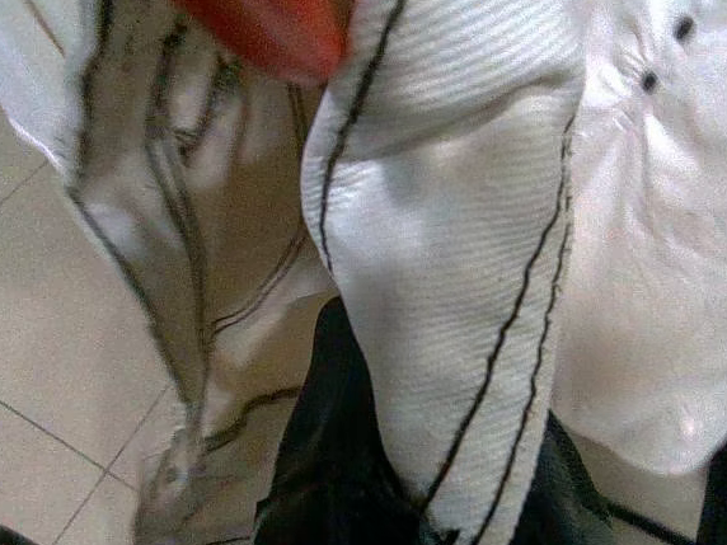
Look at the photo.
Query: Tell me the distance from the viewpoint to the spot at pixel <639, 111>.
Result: About 0.304 metres
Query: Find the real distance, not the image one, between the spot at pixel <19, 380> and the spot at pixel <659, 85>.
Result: About 0.943 metres
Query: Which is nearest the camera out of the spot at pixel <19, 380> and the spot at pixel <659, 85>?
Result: The spot at pixel <659, 85>
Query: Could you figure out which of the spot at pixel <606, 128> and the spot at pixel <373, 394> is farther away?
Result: The spot at pixel <606, 128>
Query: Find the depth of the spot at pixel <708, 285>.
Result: About 0.299 metres
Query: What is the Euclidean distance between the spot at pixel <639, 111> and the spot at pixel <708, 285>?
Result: About 0.111 metres
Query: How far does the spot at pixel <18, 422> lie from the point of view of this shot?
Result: About 0.796 metres
